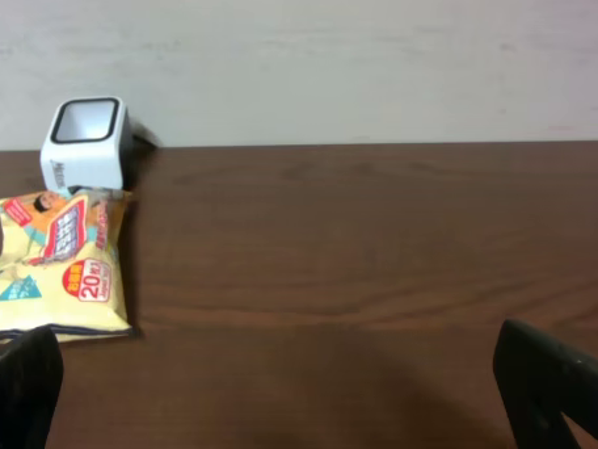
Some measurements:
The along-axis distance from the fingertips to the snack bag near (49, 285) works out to 18 cm.
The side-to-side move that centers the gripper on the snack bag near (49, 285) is 16 cm left.
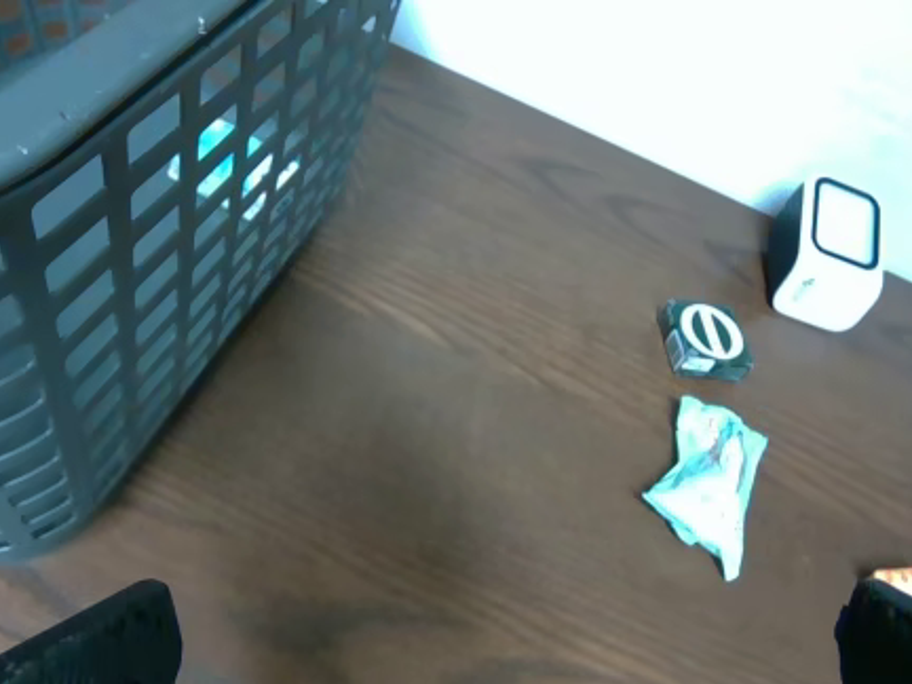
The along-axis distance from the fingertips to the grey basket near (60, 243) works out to 11 cm.
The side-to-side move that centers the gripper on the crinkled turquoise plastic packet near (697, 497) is 13 cm right.
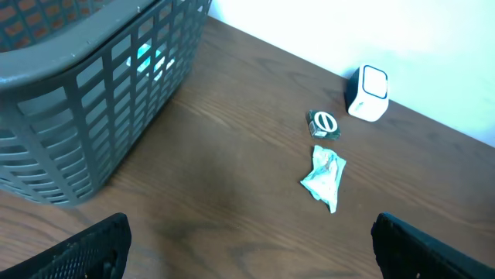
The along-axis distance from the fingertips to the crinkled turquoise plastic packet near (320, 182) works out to 30 cm.
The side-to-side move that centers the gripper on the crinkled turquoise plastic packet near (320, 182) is 13 cm right.
